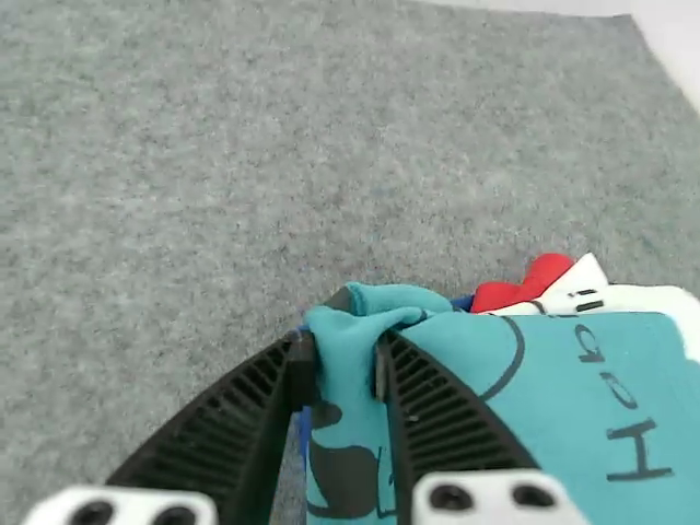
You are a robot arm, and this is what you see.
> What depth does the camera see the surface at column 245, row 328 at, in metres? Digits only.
0.201
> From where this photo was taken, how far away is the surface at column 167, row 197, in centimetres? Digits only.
21.5
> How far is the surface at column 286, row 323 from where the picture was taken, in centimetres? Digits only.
20.8
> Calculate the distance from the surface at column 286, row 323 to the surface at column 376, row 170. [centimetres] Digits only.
10.2
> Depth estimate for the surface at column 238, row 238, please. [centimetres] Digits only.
21.8
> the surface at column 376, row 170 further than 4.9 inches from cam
yes
